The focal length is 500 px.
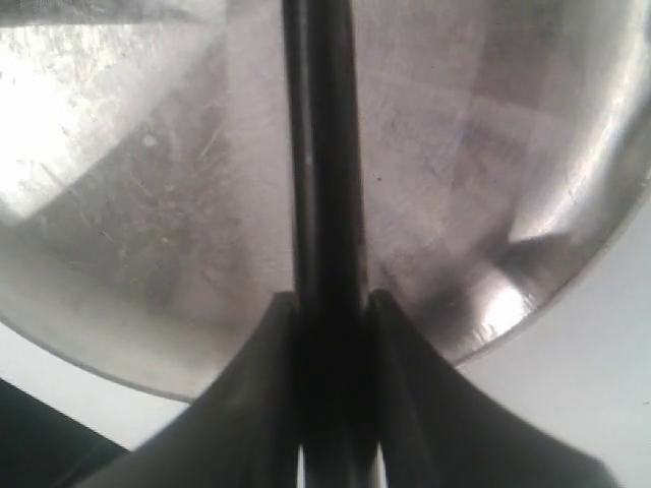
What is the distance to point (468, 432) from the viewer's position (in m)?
0.07

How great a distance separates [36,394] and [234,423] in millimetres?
198

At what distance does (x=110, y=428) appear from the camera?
0.22 meters

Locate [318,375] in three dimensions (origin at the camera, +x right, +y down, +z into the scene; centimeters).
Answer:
(-0.1, 3.3, 10.5)

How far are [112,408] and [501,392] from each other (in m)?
0.16

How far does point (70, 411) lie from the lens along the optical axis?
224 millimetres

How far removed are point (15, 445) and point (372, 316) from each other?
0.21 m

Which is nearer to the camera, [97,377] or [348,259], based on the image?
[348,259]

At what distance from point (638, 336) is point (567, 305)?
28mm

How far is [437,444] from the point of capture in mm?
63

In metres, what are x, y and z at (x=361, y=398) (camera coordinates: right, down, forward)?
(0.008, 0.037, 0.105)

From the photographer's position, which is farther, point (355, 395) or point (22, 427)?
point (22, 427)

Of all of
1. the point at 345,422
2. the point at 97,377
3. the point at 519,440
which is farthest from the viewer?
the point at 97,377

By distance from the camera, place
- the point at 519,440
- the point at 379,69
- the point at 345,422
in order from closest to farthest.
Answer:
the point at 519,440, the point at 345,422, the point at 379,69

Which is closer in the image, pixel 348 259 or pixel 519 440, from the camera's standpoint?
pixel 519 440

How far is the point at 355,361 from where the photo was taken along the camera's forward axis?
0.347 ft

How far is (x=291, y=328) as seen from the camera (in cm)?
10.5

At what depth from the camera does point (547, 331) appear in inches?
7.29

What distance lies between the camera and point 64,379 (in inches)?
8.66

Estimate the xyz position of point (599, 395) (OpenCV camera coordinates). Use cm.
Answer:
(10.3, 6.6, 19.0)

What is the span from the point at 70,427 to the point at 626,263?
0.23m

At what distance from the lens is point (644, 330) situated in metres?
0.18
